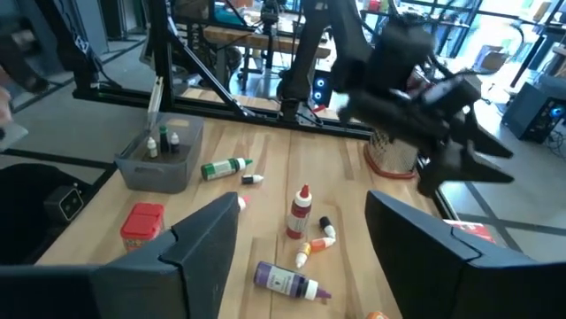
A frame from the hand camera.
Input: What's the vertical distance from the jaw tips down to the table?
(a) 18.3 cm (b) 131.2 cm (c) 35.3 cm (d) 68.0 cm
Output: (c)
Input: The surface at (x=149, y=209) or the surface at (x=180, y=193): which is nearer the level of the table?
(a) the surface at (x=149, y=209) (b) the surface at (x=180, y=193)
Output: (b)
